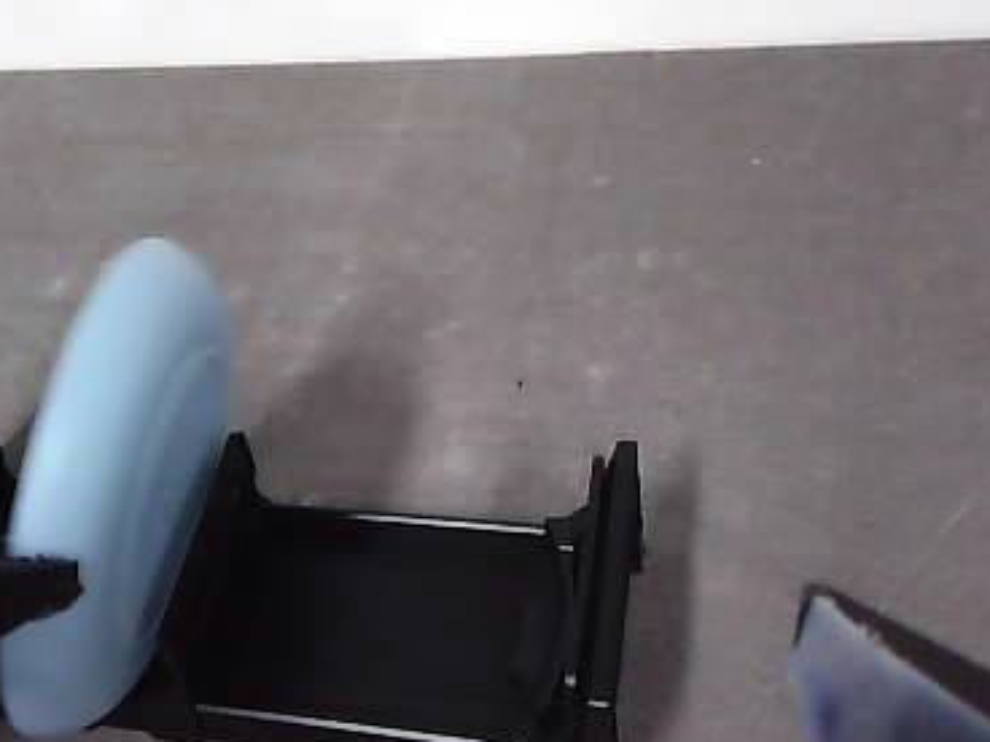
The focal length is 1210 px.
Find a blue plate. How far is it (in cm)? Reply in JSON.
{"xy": [127, 434], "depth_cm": 40.2}
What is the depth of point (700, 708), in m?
0.491
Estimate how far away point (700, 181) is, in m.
0.699
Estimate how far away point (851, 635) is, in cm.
11.8
